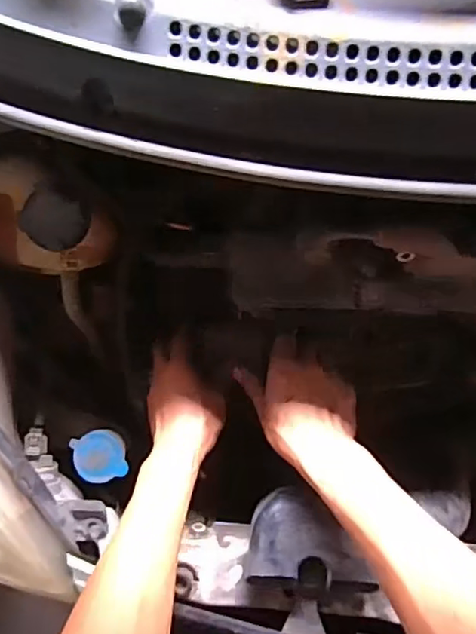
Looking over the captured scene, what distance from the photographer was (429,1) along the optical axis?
34.4 cm

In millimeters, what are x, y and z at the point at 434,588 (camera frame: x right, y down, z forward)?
(119, 165, 374)

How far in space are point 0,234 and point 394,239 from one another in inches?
14.53

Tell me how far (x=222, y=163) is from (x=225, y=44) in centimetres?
7.3

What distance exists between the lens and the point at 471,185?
1.218 ft

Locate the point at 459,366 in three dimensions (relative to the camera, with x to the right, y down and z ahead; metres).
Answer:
(0.214, 0.047, 0.585)

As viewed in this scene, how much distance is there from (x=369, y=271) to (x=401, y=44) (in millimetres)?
188

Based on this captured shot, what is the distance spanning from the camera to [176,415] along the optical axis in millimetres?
514

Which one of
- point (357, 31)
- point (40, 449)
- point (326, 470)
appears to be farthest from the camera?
point (40, 449)

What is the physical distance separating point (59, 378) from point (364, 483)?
1.061 ft

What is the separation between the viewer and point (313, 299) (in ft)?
1.654

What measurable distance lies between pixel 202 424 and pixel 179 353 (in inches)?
3.35

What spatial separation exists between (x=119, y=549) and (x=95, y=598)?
0.118 feet

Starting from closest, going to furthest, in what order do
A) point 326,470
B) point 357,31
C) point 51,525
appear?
point 357,31
point 326,470
point 51,525

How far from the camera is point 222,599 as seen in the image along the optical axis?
54.6 cm

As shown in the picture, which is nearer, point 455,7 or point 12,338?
point 455,7

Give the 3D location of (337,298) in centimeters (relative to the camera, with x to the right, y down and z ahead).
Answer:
(8.3, -1.6, 49.5)

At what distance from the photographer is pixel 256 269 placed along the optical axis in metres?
0.506

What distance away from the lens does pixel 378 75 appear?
1.129 feet

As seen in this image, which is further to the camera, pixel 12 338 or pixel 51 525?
pixel 12 338

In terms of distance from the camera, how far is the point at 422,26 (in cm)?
34.0

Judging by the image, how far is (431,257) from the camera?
45.7cm

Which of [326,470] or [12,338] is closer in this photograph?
[326,470]
